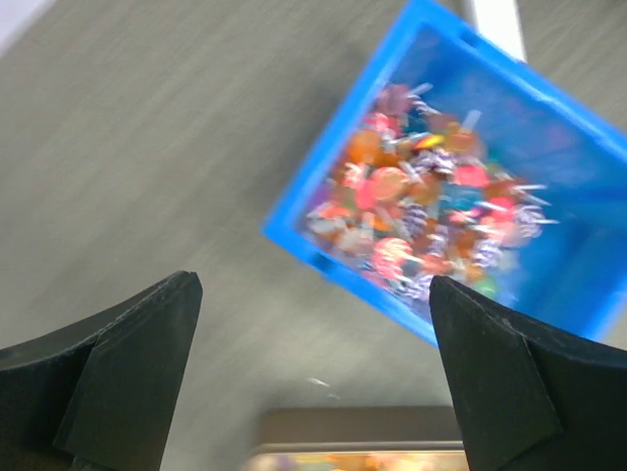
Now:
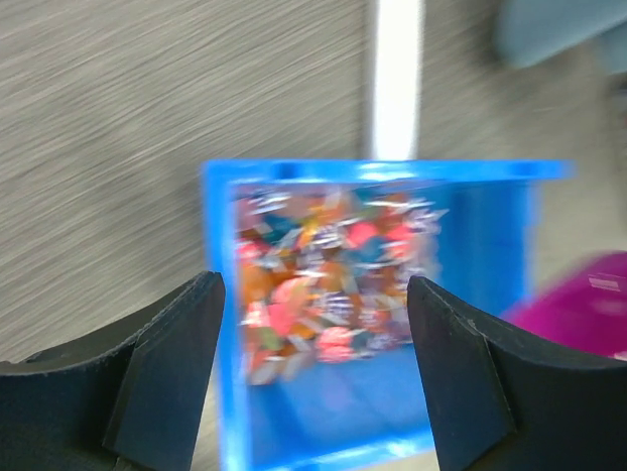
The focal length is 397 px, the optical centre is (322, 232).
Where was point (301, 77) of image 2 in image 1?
hidden
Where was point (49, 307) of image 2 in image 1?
[246, 277]
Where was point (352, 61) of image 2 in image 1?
[443, 3]
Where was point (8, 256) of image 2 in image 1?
[211, 244]
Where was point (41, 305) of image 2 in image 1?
[240, 276]
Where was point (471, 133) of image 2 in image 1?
[589, 31]
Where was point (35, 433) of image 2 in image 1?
on the gripper
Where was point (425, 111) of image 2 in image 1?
[531, 26]
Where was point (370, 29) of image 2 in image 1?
out of view
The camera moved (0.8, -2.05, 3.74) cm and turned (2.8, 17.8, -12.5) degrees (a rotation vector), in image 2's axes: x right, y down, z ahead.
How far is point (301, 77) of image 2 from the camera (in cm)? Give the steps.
In image 1: hidden, so can't triangulate
Estimated depth ≈ 29.2 cm
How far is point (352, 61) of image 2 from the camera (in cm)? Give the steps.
In image 1: (443, 3)
Lens distortion: small
With the camera's turn undone = (443, 3) rotated by (-2.8, -17.8, 12.5) degrees = (356, 57)
Parallax in x = 356 - 352 = 4 px, too small to triangulate
Estimated depth ≈ 30.4 cm
